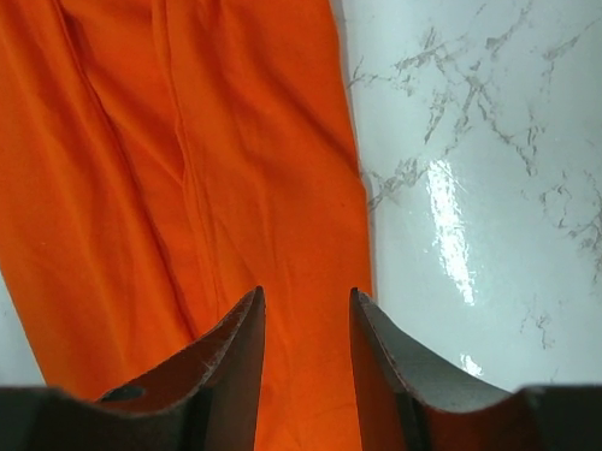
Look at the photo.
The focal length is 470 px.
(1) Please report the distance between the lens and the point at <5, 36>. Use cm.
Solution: ~25.5 cm
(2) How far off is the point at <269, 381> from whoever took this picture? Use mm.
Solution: ~261 mm
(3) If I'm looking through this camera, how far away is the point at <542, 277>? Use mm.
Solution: ~234 mm
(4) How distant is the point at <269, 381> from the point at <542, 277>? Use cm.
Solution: ~15.5 cm
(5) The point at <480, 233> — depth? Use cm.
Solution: ~23.6 cm
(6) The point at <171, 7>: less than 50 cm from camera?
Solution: yes
